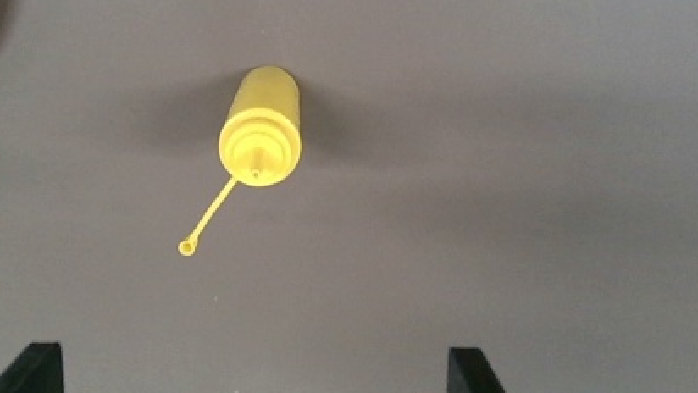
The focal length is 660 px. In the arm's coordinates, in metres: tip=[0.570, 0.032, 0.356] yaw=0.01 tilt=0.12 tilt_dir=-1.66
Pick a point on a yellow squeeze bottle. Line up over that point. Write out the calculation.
Yellow squeeze bottle: at (260, 132)
Where the gripper would land: (284, 144)
Error right in the picture ≈ -0.013 m
Error up in the picture ≈ 0.007 m
Picture right, in the arm's axes = (cos(yaw), sin(yaw)) = (cos(0.01), sin(0.01)) = (1.000, 0.010)
Picture up, in the arm's axes = (-sin(yaw), cos(yaw)) = (-0.010, 1.000)
Move = error right × picture right + error up × picture up = -0.013 × (1.000, 0.010) + 0.007 × (-0.010, 1.000) = (-0.013, 0.007) m
Target = tip + move = (0.570, 0.032) + (-0.013, 0.007) = (0.557, 0.039) m
Distance to move = √((-0.013)² + 0.007²) = 0.015 m
Lined up before the move (within 0.02 m)? 0.015 < 0.02, so yes
